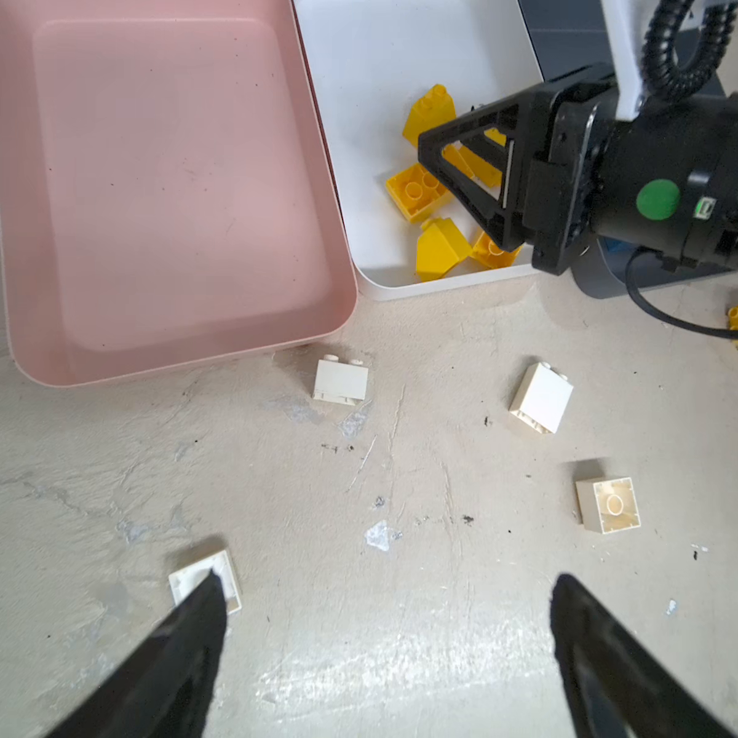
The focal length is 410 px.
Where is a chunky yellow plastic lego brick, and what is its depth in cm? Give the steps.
Position in the image: (445, 249)
Opposite edges: (416, 263), (459, 229)
Span in pixels = √((459 - 416)² + (263 - 229)²) = 55 px
Physical span ≈ 3.7 cm
Distance from the camera = focal length × physical span / span in pixels = 410 × 3.7 / 55 = 27.6 cm
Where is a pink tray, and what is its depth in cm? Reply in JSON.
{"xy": [174, 252], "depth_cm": 27.7}
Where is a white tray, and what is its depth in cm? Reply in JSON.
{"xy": [384, 50], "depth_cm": 35.0}
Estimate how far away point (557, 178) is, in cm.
16.9
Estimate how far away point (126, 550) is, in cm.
23.8
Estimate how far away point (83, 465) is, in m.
0.242
